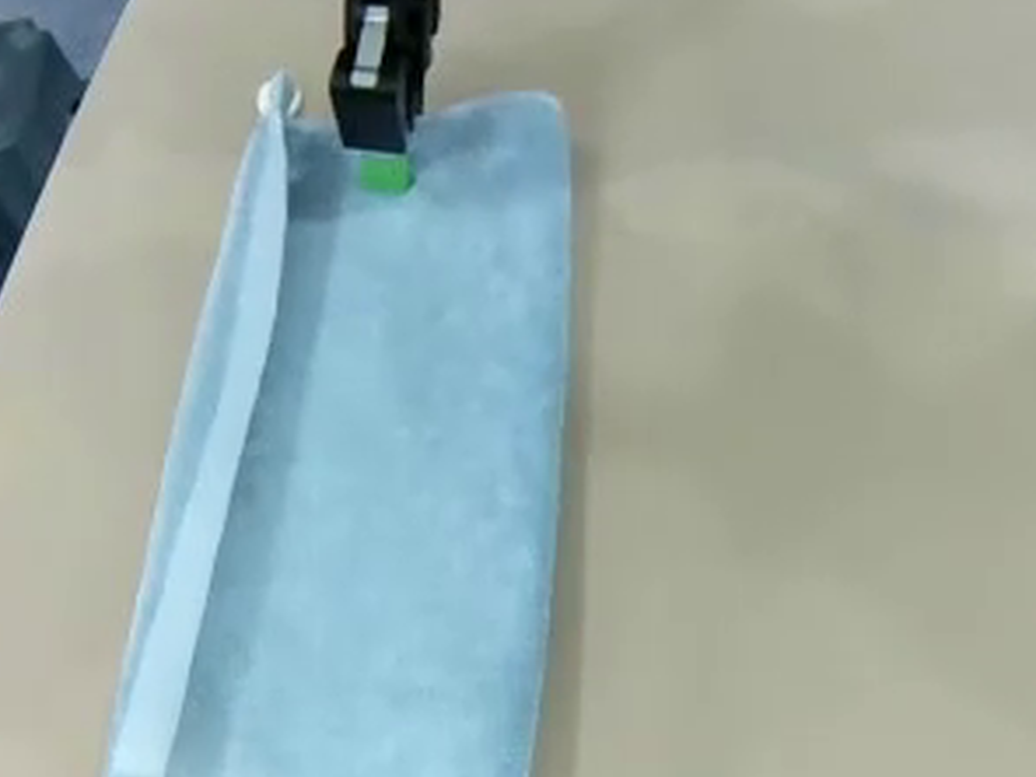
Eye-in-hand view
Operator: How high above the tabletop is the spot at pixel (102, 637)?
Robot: 0 cm
